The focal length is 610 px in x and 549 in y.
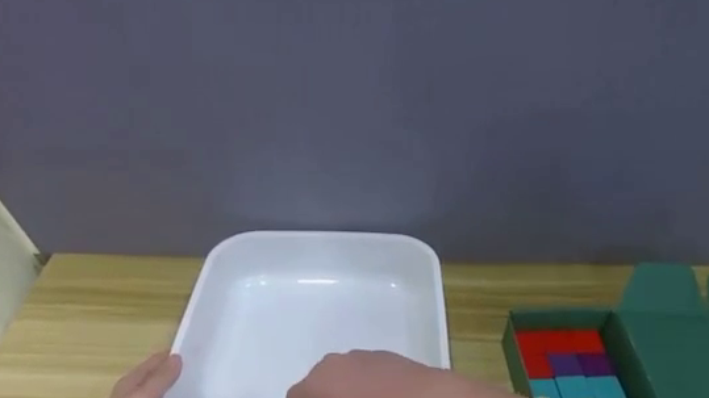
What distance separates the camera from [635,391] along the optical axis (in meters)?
0.539

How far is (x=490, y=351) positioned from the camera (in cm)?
63.3

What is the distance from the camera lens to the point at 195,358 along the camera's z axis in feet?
1.887

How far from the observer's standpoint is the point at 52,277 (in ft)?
2.391

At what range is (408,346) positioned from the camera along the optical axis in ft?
1.863

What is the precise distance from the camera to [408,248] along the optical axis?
641mm

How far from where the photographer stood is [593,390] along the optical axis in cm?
55.7

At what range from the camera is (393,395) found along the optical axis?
0.405m
